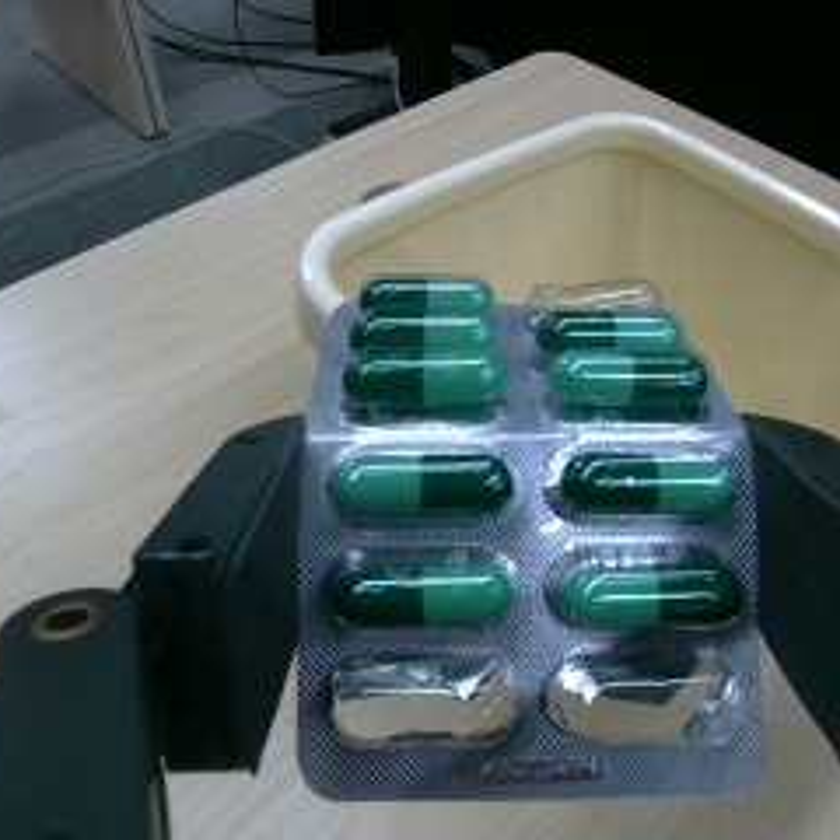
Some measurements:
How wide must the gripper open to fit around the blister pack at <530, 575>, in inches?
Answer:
Roughly 2.1 in.
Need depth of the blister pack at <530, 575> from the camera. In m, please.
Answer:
Somewhere near 0.088 m.
